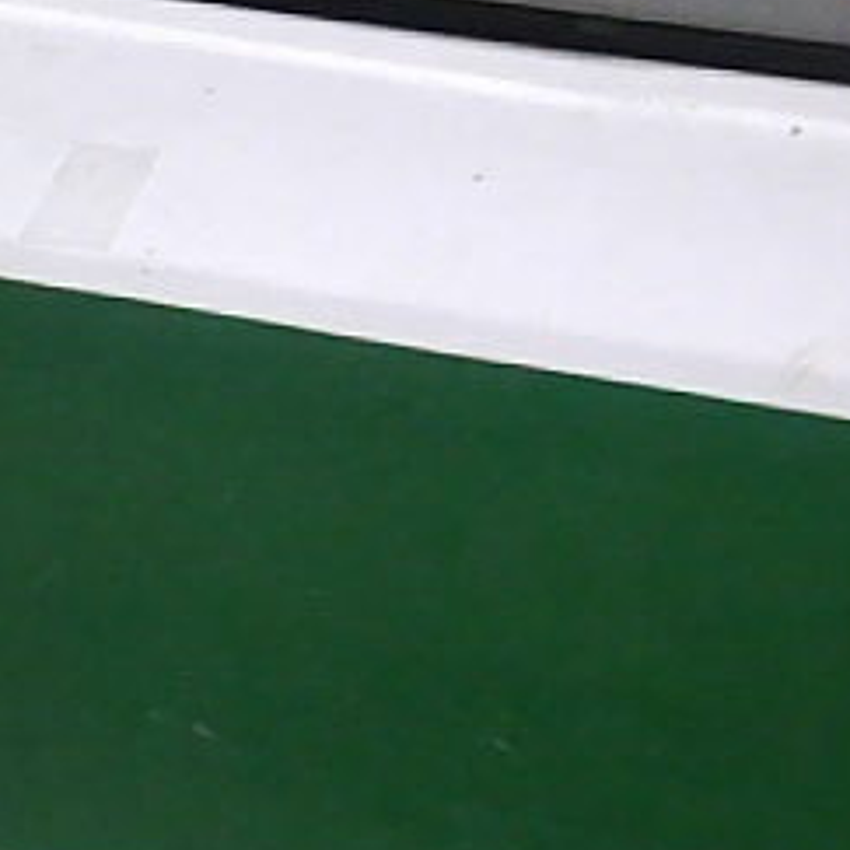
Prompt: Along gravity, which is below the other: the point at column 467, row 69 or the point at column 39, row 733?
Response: point at column 467, row 69

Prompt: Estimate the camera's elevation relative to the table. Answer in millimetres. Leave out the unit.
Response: 371

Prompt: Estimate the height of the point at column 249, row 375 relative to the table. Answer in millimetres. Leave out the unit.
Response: 71

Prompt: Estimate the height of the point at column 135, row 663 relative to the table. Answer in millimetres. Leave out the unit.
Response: 70

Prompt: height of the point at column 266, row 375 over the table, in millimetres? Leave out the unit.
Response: 71

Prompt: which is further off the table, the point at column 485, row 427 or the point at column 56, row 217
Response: point at column 485, row 427

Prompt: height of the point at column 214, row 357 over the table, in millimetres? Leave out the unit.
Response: 71

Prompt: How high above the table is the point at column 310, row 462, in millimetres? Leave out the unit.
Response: 71

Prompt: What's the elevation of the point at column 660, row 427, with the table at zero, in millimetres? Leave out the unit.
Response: 71

